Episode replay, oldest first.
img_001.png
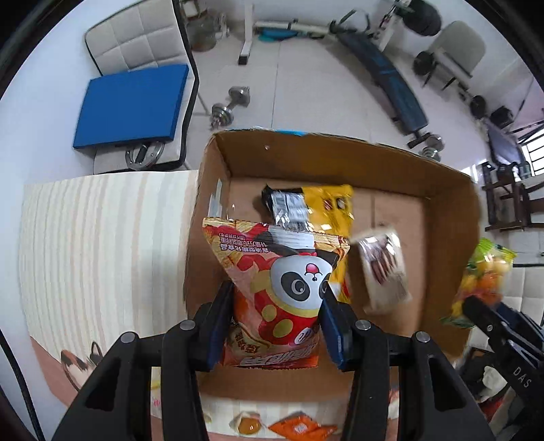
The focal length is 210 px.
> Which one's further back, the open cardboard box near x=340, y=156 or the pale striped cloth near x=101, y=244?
The pale striped cloth
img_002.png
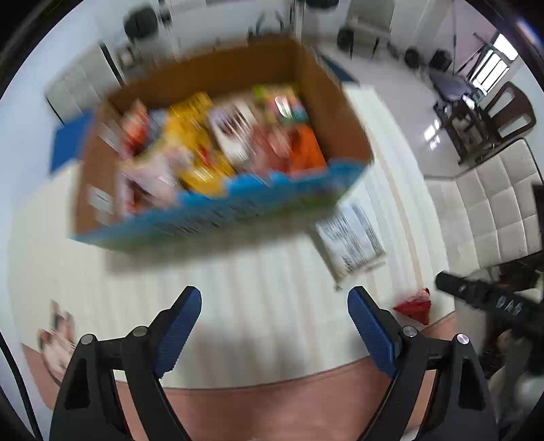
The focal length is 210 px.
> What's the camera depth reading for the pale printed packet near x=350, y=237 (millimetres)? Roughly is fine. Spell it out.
Two hundred forty-nine millimetres
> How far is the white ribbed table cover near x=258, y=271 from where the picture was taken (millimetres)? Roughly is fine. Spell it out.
Two hundred fifty-four millimetres
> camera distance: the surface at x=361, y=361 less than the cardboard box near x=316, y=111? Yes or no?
Yes
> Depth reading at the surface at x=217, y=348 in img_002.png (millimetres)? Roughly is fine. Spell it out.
Two hundred twenty-four millimetres
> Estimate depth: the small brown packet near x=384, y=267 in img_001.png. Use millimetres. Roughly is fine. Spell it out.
Two hundred twenty-three millimetres
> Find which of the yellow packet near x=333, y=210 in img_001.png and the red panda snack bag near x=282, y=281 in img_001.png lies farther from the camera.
The yellow packet
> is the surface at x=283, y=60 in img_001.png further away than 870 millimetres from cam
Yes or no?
Yes
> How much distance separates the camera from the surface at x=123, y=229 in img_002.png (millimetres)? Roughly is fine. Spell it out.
One hundred sixty-nine millimetres
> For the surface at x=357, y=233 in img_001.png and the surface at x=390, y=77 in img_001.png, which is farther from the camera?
The surface at x=390, y=77 in img_001.png
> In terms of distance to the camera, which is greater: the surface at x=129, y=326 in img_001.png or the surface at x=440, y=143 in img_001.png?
The surface at x=440, y=143 in img_001.png
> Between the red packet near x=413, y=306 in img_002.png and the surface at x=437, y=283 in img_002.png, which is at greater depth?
The red packet near x=413, y=306 in img_002.png
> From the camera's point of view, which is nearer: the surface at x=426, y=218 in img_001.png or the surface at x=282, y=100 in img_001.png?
The surface at x=426, y=218 in img_001.png
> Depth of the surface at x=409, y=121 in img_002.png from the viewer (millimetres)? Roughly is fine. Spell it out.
One thousand one hundred seventy-four millimetres
